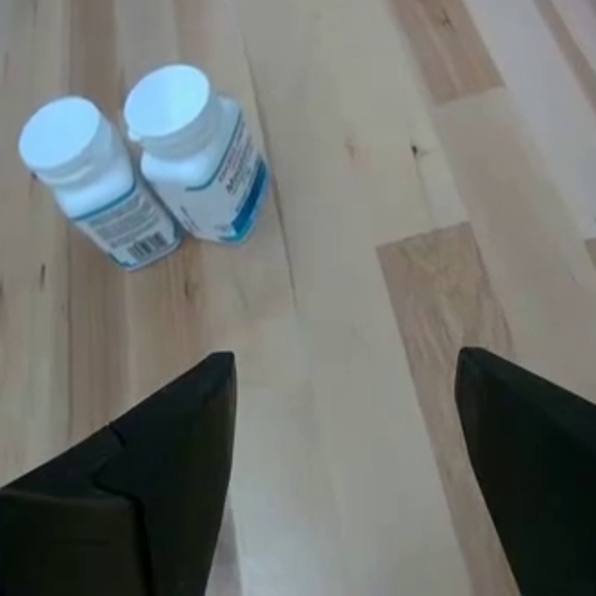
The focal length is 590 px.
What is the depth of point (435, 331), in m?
0.26
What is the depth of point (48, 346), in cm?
30.6
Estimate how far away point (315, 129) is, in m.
0.33
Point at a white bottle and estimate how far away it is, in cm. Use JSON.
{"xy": [73, 151], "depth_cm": 24.7}
